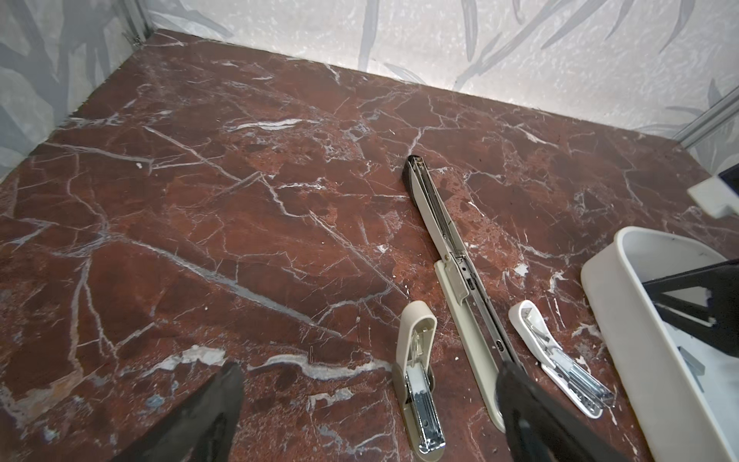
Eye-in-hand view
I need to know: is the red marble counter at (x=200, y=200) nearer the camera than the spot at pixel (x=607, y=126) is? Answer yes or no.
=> yes
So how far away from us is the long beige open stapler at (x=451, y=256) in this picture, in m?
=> 0.27 m
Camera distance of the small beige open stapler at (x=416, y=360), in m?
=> 0.21 m
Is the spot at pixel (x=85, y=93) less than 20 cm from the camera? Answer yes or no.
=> no
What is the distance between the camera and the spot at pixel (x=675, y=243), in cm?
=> 31 cm
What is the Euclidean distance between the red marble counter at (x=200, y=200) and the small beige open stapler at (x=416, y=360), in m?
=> 0.26 m
